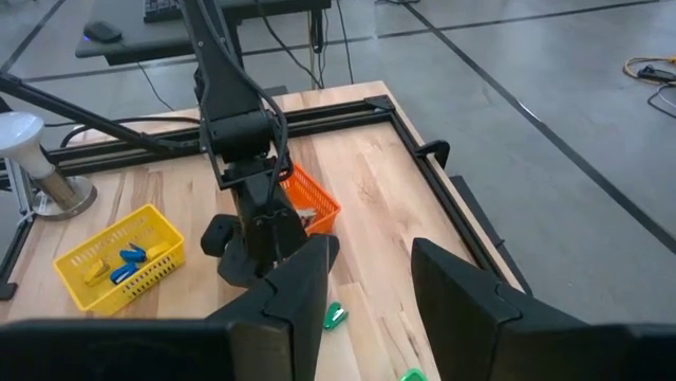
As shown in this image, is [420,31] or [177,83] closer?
[177,83]

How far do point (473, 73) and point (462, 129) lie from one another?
2.550ft

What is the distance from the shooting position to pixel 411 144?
0.73 meters

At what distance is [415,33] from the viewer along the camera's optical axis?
319.1cm

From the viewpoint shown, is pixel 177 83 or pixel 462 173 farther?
pixel 177 83

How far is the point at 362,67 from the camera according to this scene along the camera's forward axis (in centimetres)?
274.7

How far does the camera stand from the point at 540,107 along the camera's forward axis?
7.679ft

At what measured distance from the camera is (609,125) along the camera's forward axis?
219.3 cm

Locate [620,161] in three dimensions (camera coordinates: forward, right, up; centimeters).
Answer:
(196.4, 163.1, 17.5)

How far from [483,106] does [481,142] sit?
41.5 cm

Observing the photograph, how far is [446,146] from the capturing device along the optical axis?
703 millimetres

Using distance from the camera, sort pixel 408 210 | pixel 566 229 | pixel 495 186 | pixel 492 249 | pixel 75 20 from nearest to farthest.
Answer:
pixel 492 249 < pixel 408 210 < pixel 566 229 < pixel 495 186 < pixel 75 20

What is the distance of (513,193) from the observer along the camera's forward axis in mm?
1795

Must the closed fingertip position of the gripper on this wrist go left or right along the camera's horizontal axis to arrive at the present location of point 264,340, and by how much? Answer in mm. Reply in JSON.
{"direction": "left", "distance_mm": 21}

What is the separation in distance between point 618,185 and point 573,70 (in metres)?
1.31

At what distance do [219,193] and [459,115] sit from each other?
199.3 cm

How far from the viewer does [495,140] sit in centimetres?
210.1

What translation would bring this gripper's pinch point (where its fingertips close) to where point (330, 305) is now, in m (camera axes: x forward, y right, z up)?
(0.379, -0.022, -0.143)

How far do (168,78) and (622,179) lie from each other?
10.040ft

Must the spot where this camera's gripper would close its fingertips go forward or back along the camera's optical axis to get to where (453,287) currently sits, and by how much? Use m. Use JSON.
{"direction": "back", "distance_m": 0.035}

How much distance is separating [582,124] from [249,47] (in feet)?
8.56

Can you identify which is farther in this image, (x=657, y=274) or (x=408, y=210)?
(x=657, y=274)

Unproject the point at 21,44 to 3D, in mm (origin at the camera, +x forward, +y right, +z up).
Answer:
(3037, -2817, 1303)

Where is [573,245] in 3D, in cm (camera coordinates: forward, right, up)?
(157.4, 108.6, -24.6)

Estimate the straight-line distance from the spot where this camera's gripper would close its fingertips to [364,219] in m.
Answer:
0.51

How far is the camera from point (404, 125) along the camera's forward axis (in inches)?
30.51

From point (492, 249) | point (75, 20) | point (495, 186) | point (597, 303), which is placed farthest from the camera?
point (75, 20)
